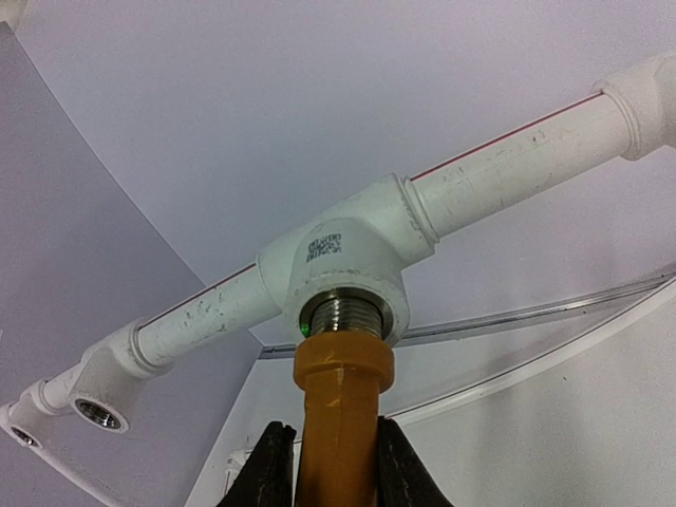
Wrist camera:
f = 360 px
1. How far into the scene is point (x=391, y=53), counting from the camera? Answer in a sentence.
It's 35.9 cm away.
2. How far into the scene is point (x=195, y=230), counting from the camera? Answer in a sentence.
It's 66.9 cm away.
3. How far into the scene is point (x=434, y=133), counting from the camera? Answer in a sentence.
It's 40.8 cm away.
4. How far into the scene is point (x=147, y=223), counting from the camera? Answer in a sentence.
It's 69.8 cm away.
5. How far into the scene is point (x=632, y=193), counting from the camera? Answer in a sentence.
It's 35.4 cm away.
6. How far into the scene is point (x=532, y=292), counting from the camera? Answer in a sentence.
It's 50.9 cm away.
